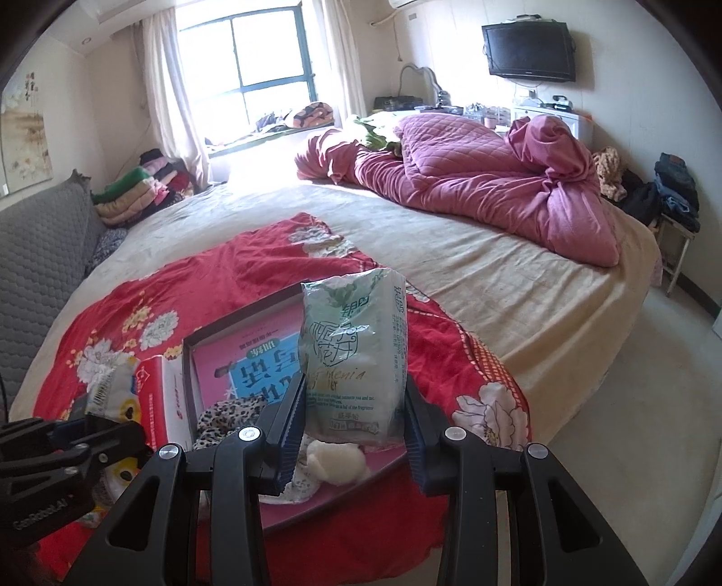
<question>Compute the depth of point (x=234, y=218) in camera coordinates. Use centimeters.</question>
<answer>~89 cm</answer>
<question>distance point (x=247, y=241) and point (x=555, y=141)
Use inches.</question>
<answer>~32 in</answer>
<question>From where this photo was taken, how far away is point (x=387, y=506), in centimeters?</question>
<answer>~20 cm</answer>
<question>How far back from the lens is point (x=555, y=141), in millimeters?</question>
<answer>~435 mm</answer>
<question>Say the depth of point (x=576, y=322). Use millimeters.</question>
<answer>~313 mm</answer>
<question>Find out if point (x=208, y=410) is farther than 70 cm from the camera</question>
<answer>nope</answer>
